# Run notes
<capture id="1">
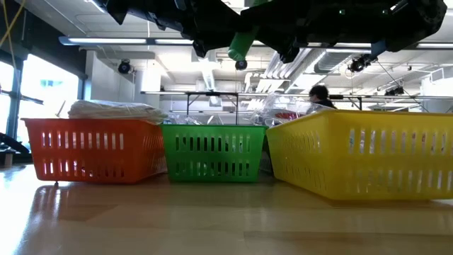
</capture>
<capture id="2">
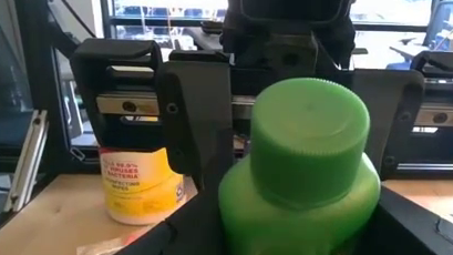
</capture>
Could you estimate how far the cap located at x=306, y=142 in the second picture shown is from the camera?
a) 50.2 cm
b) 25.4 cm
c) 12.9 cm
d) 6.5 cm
d) 6.5 cm
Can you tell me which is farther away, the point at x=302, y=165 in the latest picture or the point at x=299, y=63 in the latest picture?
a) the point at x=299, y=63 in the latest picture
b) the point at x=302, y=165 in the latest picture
a) the point at x=299, y=63 in the latest picture
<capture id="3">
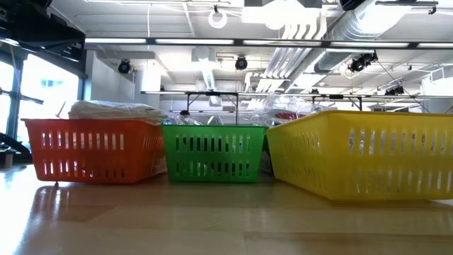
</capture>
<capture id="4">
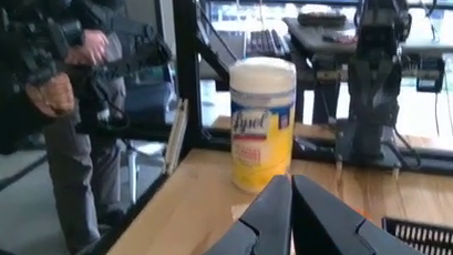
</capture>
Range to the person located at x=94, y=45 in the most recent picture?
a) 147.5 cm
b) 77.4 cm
b) 77.4 cm
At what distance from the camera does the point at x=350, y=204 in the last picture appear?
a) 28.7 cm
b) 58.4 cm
b) 58.4 cm
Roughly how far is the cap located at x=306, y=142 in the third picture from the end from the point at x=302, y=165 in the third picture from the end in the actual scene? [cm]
0.4 cm
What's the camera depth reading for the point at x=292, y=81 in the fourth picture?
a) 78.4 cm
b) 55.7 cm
b) 55.7 cm
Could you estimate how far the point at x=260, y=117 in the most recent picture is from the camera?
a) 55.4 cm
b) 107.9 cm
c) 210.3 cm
a) 55.4 cm
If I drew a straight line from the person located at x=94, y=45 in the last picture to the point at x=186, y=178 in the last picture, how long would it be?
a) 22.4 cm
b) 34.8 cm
b) 34.8 cm
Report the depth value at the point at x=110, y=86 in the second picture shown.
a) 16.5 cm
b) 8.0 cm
a) 16.5 cm
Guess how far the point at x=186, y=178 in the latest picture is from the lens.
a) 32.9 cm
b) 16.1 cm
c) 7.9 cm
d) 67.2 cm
d) 67.2 cm
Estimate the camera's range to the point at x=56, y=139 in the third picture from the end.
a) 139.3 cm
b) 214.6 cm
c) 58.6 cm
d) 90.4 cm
c) 58.6 cm
